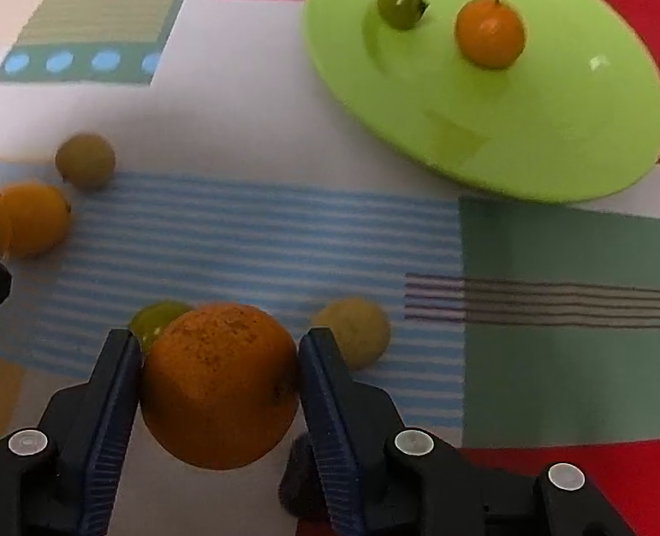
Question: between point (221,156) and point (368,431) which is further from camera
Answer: Point (221,156)

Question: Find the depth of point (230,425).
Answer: 4.1 inches

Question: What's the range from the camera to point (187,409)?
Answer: 4.0 inches

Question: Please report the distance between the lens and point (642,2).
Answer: 12.2 inches

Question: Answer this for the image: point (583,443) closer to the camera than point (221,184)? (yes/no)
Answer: Yes

